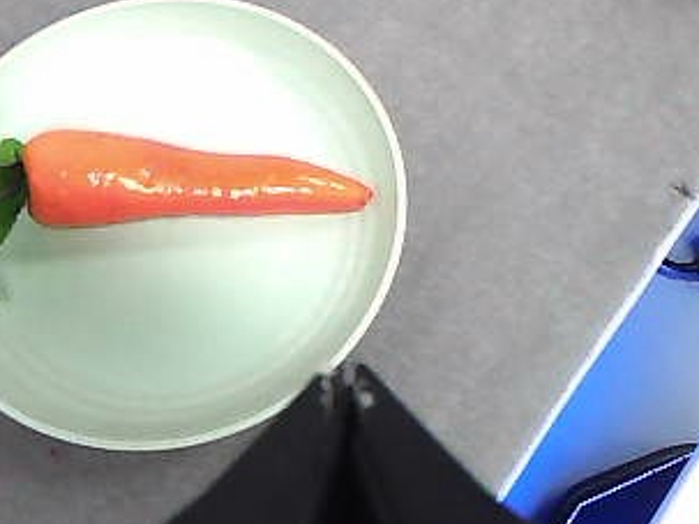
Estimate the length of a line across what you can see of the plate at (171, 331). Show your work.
Actual size ≈ 19.5 cm
Edge pixels: (71, 439), (249, 5)
Apparent size = √((249 - 71)² + (439 - 5)²) = 469 px
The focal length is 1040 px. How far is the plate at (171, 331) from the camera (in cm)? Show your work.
Depth = focal length × actual size / apparent size = 1040 × 19.5 / 469 = 43.2 cm
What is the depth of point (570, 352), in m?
0.419
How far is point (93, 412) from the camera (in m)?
0.400
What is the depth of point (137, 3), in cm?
46.3
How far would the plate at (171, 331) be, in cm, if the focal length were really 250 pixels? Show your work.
Depth = focal length × actual size / apparent size = 250 × 19.5 / 469 = 10.4 cm
